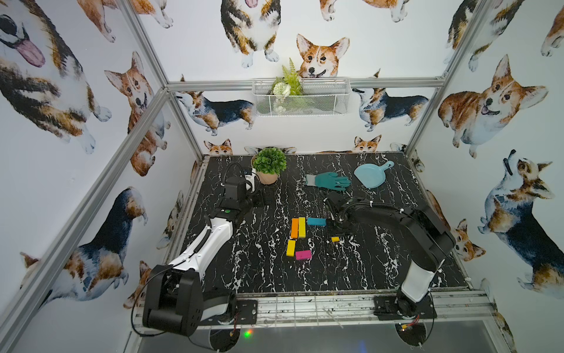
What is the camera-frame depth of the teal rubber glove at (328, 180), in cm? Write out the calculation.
Opposite edges: (305, 179), (351, 182)
Actual size ≈ 22.9 cm
Size in the image = √((351 - 305)² + (182 - 179)²) = 46 px
Focal length ≈ 220 px
Distance = focal length × actual size / size in the image = 220 × 22.9 / 46 = 109.5 cm
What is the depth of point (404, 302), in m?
0.662
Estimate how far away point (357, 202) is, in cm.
70.2
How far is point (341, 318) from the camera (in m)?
0.746
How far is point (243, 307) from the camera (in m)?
0.762
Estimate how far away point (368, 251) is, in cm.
89.0
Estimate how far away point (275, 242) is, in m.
0.919
